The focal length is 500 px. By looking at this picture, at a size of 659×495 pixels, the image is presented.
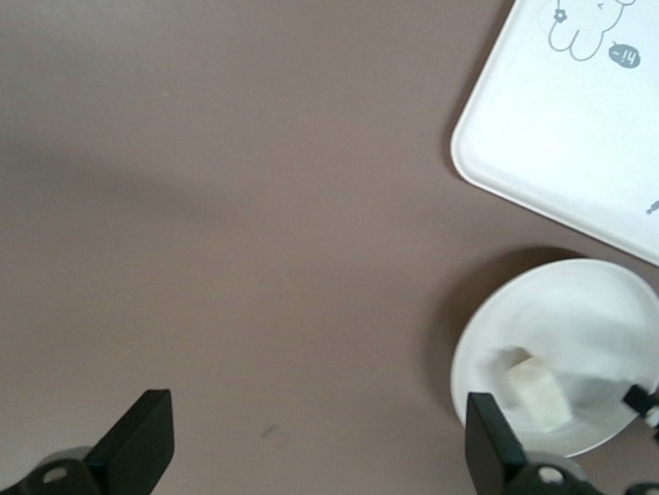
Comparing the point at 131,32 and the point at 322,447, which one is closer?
the point at 131,32

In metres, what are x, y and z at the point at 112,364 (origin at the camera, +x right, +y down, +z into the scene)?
(-0.196, 0.105, 0.462)

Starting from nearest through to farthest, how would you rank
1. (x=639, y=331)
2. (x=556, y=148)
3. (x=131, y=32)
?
1. (x=131, y=32)
2. (x=556, y=148)
3. (x=639, y=331)

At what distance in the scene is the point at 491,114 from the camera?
394 millimetres

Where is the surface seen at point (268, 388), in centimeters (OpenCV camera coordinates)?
(-5.6, 13.1, 47.0)

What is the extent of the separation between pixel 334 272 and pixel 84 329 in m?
0.228

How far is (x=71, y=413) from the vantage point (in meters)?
0.477

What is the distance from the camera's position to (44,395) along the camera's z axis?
0.471 meters

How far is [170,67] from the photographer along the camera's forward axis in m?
0.386

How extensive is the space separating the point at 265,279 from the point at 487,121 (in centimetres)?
22.8

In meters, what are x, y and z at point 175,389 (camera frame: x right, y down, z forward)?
(-0.142, 0.131, 0.470)

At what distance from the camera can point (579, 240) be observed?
42.9 cm

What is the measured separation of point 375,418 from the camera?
48.1 cm

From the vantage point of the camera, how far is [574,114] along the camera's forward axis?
0.395 m

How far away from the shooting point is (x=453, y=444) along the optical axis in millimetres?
490

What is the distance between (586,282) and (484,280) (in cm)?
9.0

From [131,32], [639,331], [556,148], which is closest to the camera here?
[131,32]

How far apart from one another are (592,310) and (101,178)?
1.451 ft

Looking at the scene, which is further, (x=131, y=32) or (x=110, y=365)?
(x=110, y=365)

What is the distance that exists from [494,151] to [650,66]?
0.141 metres

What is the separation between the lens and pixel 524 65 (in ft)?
1.256

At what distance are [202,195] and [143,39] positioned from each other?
127 mm

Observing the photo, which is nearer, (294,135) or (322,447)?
(294,135)
